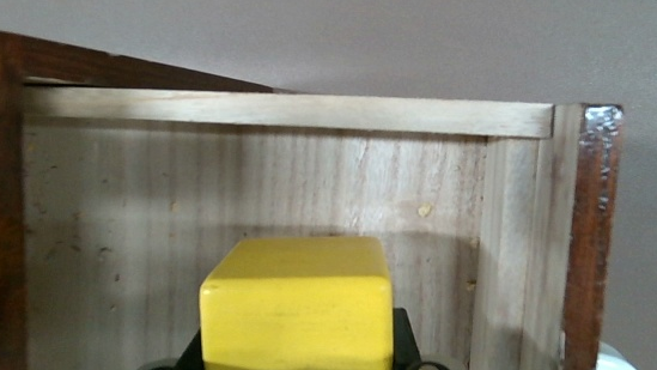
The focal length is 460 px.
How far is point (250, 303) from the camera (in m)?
0.12
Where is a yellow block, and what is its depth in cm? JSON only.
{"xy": [298, 334], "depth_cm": 12.0}
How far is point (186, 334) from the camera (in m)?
0.18
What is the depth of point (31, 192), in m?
0.17
